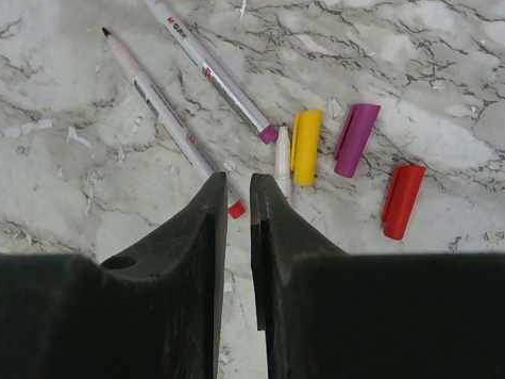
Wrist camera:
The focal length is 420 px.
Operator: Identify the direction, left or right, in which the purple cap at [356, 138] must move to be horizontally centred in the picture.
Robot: left
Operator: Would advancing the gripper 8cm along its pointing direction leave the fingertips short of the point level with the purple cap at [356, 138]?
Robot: no
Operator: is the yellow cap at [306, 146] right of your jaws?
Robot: yes
